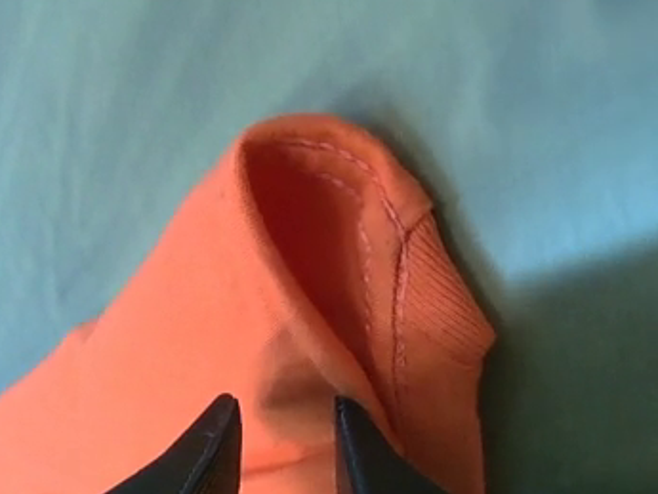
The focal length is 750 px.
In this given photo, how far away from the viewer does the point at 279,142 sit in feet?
0.43

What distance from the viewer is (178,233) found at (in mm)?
172

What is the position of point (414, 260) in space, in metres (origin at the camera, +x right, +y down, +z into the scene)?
(0.014, 0.002, 0.123)

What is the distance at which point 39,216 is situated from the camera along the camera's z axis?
0.25 m

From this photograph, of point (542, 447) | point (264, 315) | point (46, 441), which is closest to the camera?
point (542, 447)

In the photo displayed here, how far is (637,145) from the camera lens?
0.324ft

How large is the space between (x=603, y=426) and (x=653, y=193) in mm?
36

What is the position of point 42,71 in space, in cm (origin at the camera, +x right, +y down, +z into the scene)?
(-8.3, -5.1, 22.1)

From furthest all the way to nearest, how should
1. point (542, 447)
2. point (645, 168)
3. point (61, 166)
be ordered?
point (61, 166) → point (542, 447) → point (645, 168)

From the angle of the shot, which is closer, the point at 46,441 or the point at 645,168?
the point at 645,168

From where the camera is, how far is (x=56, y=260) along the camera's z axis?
0.815 feet

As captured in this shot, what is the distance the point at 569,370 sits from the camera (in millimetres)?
113

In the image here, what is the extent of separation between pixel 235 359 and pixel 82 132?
0.09 m

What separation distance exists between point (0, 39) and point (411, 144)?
6.57 inches

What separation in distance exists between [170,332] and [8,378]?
0.17m

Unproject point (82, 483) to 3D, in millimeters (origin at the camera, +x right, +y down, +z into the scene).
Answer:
(-89, 86, 264)

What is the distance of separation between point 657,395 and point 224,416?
69 millimetres

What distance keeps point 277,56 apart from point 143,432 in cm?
12.0

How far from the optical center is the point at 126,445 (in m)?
0.22

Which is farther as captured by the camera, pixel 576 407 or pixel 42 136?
pixel 42 136

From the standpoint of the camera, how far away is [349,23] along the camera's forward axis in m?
0.13

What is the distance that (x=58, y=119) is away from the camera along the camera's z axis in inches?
8.70

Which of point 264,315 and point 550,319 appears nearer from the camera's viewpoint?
point 550,319
